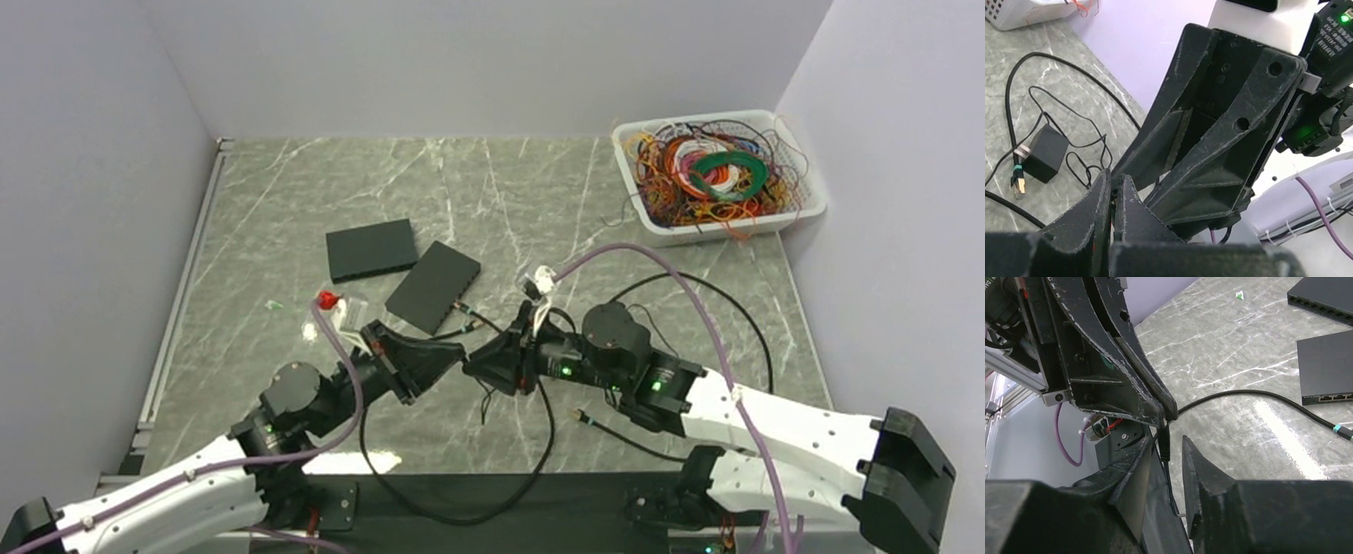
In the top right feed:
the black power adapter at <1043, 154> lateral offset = left: 10.9 cm
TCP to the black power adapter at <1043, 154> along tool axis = 16.6 cm
